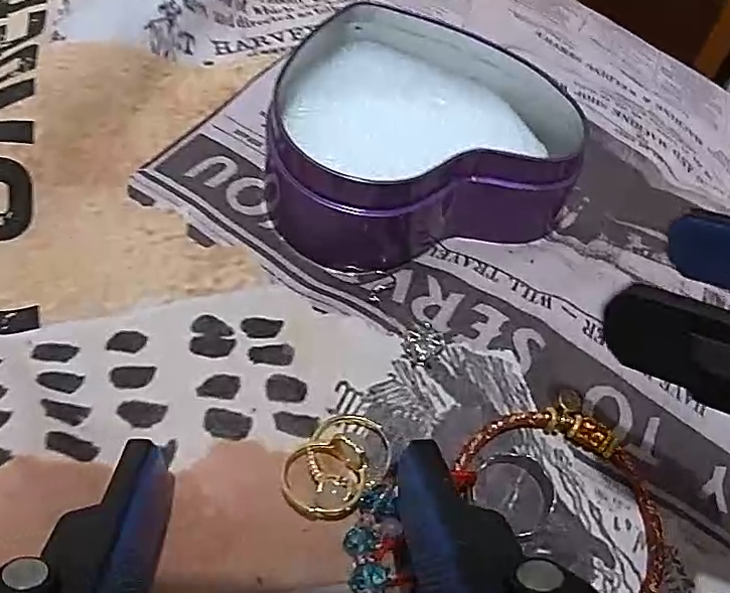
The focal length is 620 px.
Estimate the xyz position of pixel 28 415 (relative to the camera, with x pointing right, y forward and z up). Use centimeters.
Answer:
(-7.4, 12.0, -2.7)

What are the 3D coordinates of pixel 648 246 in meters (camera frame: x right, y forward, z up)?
(0.099, 0.199, 0.017)

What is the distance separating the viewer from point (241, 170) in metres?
0.194

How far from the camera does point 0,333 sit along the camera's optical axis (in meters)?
0.138

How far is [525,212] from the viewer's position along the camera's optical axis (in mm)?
184

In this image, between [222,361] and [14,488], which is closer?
[14,488]

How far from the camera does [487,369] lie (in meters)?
0.158

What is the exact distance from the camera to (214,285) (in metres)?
0.165

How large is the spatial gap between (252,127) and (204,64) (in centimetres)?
4.3

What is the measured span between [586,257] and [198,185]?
12.5 centimetres

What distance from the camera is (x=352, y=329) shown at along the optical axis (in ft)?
0.532

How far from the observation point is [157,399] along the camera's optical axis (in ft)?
0.456

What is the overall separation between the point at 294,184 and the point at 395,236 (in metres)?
0.031

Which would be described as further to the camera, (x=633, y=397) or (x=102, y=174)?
(x=102, y=174)

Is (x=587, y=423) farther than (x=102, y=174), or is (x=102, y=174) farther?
(x=102, y=174)

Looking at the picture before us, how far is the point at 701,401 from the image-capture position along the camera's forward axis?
0.109 m

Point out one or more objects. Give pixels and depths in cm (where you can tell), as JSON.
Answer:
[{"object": "purple heart-shaped tin", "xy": [423, 202], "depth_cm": 16.5}, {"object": "red bangle", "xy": [579, 434]}, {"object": "blue bead string", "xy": [373, 560]}, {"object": "small silver charm", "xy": [423, 343], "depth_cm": 16.2}]

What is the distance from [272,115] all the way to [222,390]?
7.5 cm
